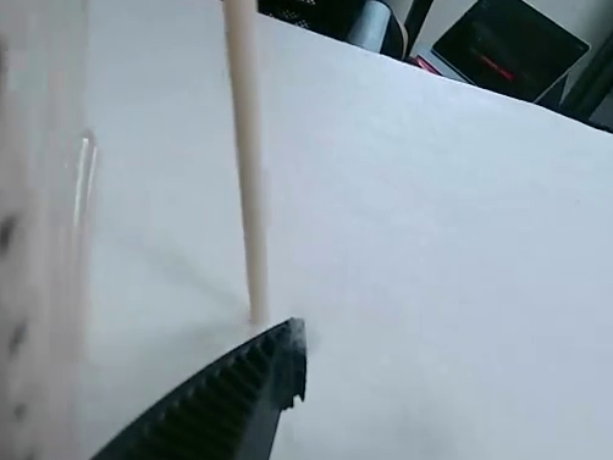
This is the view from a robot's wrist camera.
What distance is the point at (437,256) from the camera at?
Approx. 19.5 cm.
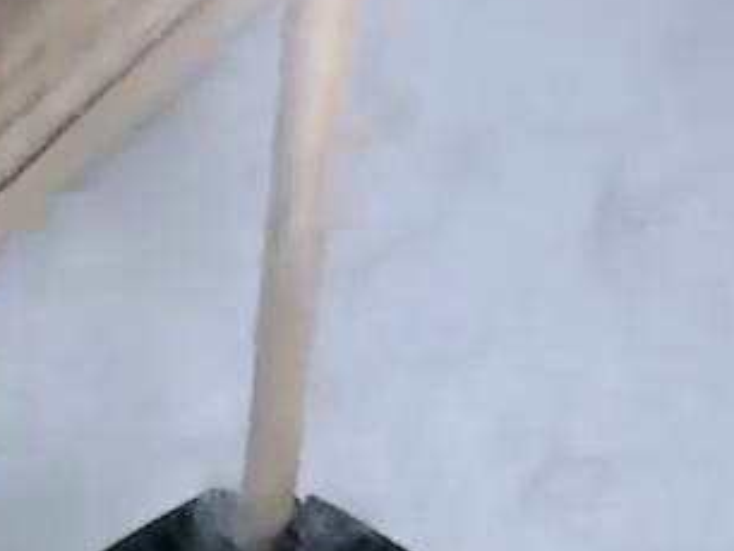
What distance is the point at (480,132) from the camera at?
Approx. 19.5 cm.
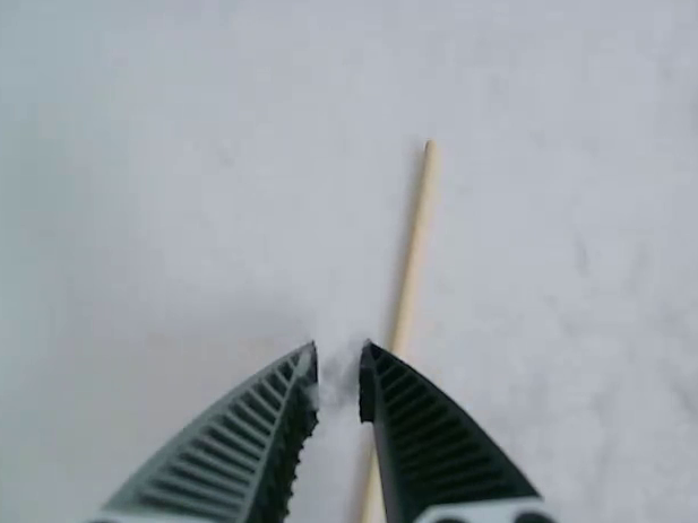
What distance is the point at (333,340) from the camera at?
Approx. 15.5 cm.
